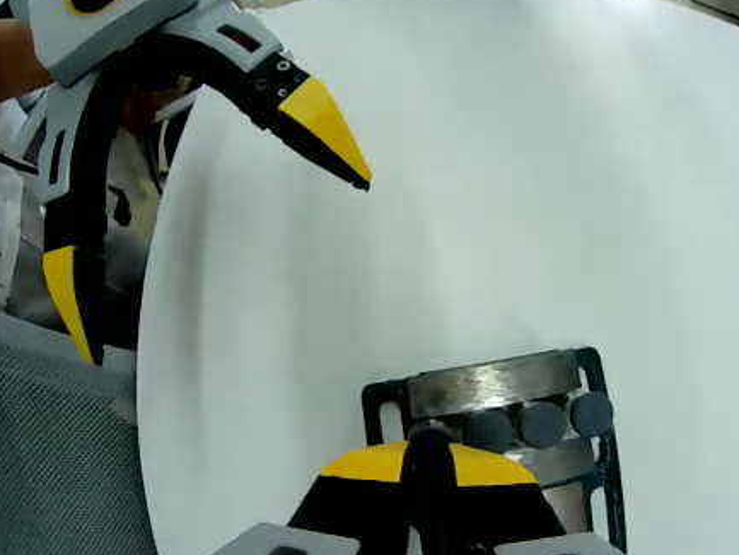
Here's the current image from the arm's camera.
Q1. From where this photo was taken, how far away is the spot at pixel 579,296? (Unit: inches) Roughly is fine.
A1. 8 in or so.

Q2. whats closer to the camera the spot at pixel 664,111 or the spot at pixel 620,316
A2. That would be the spot at pixel 620,316.

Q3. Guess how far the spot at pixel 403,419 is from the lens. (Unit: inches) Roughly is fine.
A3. Its depth is about 7 in.

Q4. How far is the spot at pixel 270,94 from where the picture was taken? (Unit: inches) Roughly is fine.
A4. Estimated at 5 in.

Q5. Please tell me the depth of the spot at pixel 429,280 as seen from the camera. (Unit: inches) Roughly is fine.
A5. Roughly 9 in from the viewpoint.

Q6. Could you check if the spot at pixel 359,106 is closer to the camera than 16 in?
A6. Yes.

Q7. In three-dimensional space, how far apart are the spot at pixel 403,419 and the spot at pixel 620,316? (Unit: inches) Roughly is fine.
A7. Around 6 in, point to point.

